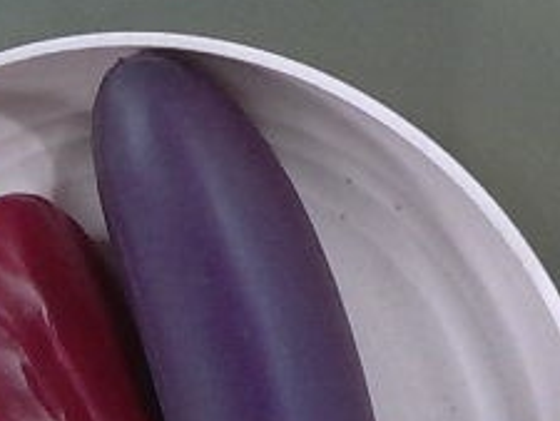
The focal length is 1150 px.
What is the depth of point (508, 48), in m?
0.257
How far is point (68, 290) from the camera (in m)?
0.228
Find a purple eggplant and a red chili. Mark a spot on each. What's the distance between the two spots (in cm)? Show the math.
Purple eggplant: pixel (240, 322), depth ≈ 21.8 cm
Red chili: pixel (8, 305), depth ≈ 22.3 cm
Difference across the image ≈ 4.6 cm
Depth difference = 22.3 - 21.8 = 0.5 cm
Total distance = √(difference across the image² + depth difference²) = √(4.6² + 0.5²) = 4.6 cm
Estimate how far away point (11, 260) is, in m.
0.225
